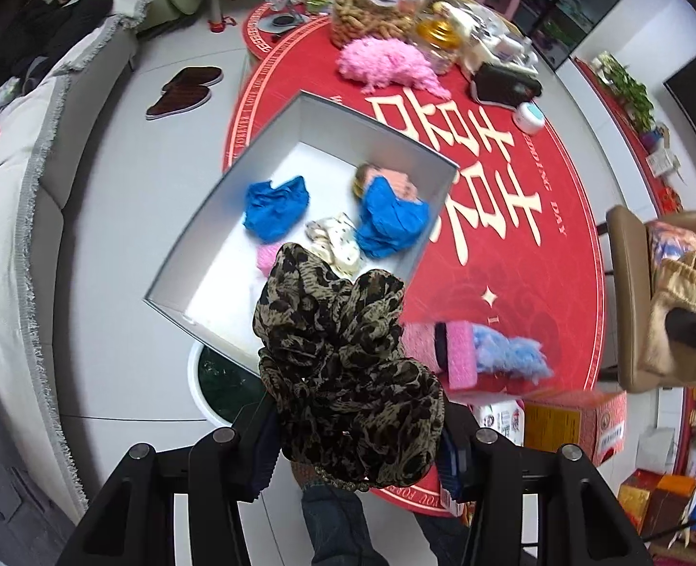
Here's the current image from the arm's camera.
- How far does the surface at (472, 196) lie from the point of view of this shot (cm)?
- About 41.1 cm.
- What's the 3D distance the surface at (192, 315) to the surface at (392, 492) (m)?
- About 0.324 m.
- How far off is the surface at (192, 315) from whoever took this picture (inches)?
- About 12.4 in.
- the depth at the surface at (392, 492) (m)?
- About 0.299 m.
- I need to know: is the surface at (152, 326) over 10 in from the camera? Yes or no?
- Yes.
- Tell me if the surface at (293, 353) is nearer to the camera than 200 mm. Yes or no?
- Yes.
